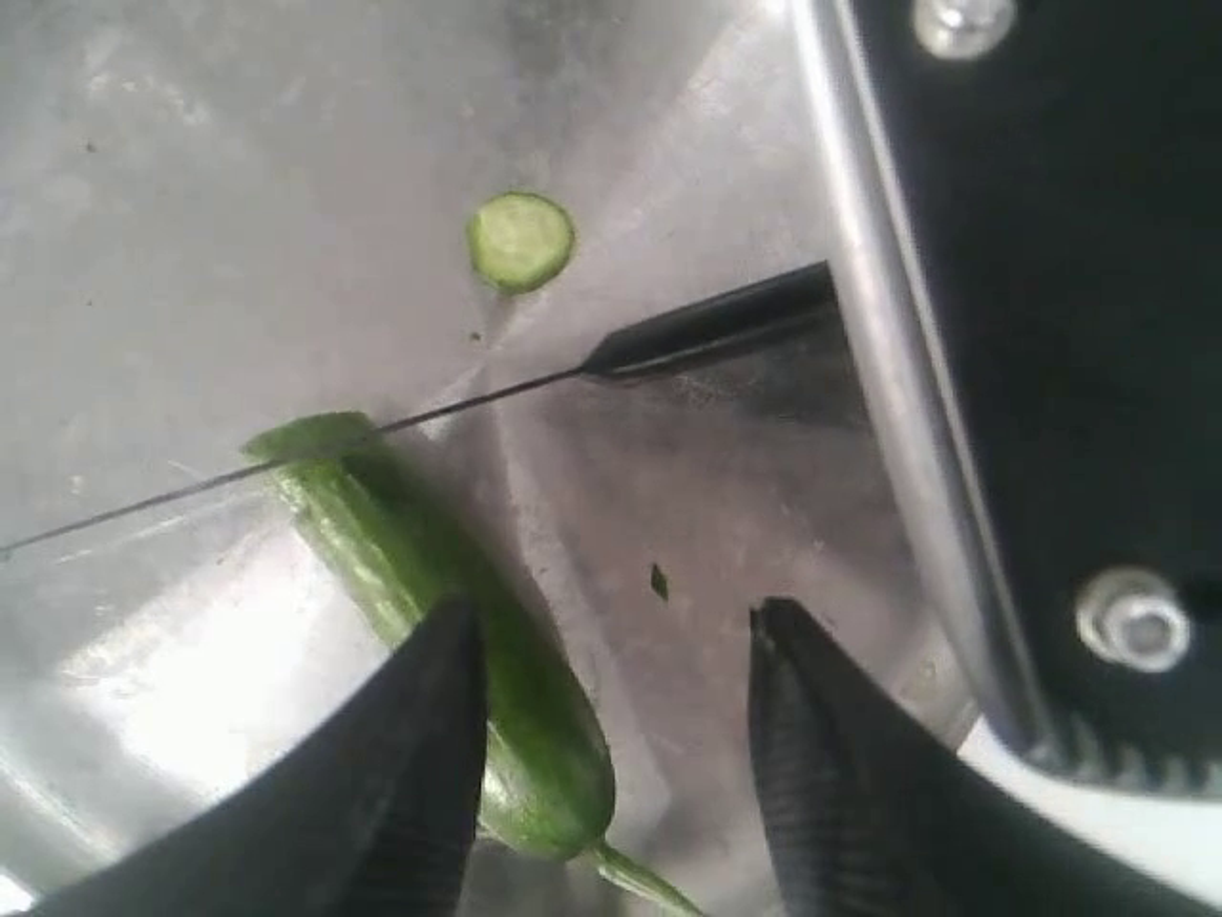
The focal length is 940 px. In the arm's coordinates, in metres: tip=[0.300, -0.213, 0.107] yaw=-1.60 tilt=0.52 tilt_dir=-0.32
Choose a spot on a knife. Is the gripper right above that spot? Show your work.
Knife: at (711, 329)
Spot straight below the gripper: (550, 618)
Gap right in the picture ~ 0.034 m
Gap up in the picture ~ 0.064 m
Picture right, in the arm's axes = (cos(yaw), sin(yaw)) = (cos(-1.60), sin(-1.60)) = (-0.029, -1.000)
Picture up, in the arm's axes = (-sin(yaw), cos(yaw)) = (1.000, -0.029)
Move = gap right * picture right + gap up * picture up = 0.034 * (-0.029, -1.000) + 0.064 * (1.000, -0.029) = (0.063, -0.036) m
Target = tip + move = (0.300, -0.213) + (0.063, -0.036) = (0.363, -0.249) m
Distance to move = sqrt(0.063**2 + (-0.036)**2) = 0.073 m
Lined up (within 0.02 m)? 0.073 >= 0.02, so no
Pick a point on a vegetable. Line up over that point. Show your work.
Vegetable: at (455, 558)
Spot straight below the gripper: (550, 618)
Gap right in the picture ~ -0.021 m
Gap up in the picture ~ 0.012 m
Picture right, in the arm's axes = (cos(yaw), sin(yaw)) = (cos(-1.60), sin(-1.60)) = (-0.029, -1.000)
Picture up, in the arm's axes = (-sin(yaw), cos(yaw)) = (1.000, -0.029)
Move = gap right * picture right + gap up * picture up = -0.021 * (-0.029, -1.000) + 0.012 * (1.000, -0.029) = (0.013, 0.021) m
Target = tip + move = (0.300, -0.213) + (0.013, 0.021) = (0.313, -0.192) m
Distance to move = sqrt(0.013**2 + 0.021**2) = 0.025 m
Lined up to begin with (within 0.02 m)? 0.025 >= 0.02, so no
